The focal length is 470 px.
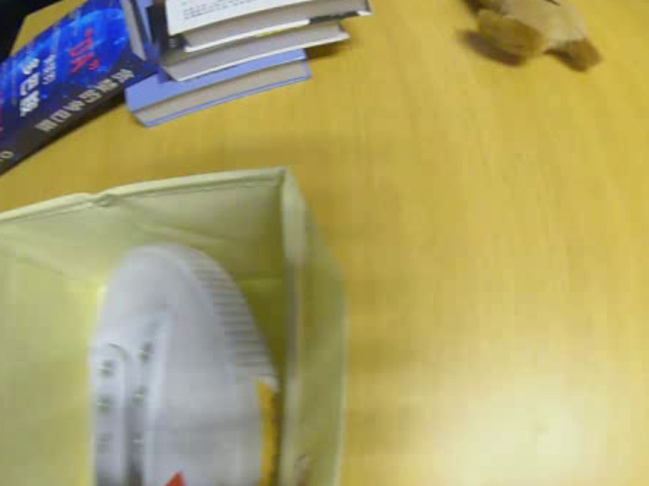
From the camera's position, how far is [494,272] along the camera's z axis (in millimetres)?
336

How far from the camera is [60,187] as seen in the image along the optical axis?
1.427 ft

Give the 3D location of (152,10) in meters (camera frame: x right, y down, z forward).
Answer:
(-0.143, -0.279, 0.408)

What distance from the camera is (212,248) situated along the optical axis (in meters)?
0.269

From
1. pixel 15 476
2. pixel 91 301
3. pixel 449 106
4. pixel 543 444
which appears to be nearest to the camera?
pixel 15 476

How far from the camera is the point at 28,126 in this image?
0.410 metres

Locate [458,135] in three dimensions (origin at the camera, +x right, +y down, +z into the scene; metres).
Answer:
(0.115, -0.105, 0.379)

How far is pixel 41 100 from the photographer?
409mm

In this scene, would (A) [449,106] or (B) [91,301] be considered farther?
(A) [449,106]

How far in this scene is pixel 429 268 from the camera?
34.5cm

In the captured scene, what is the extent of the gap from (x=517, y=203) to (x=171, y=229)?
0.257m

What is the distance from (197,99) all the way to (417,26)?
0.237m

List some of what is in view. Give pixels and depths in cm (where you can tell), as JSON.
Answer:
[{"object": "open box", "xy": [7, 385], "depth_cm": 23.4}, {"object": "shoe", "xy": [178, 385]}, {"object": "worktop", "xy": [543, 385], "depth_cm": 30.1}]

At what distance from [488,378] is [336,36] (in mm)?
331

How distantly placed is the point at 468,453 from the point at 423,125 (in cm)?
28.8

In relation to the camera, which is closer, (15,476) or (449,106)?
(15,476)

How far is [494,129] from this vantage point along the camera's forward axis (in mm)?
376

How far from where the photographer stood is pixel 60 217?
22.1 cm
